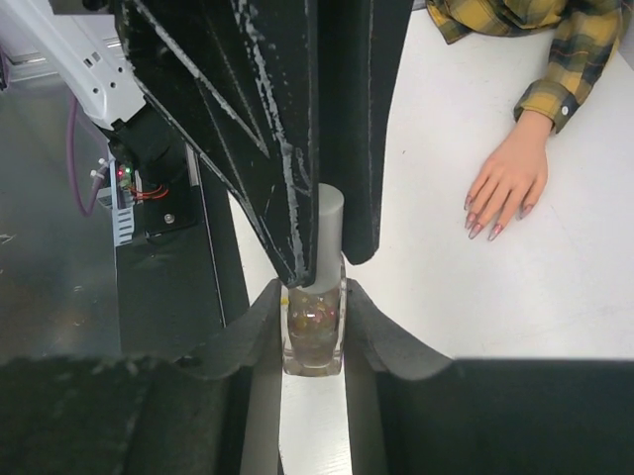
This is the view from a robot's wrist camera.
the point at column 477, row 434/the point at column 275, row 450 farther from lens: the point at column 275, row 450
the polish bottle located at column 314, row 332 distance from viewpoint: 5 inches
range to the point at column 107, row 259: 21 inches
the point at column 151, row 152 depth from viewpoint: 18 inches
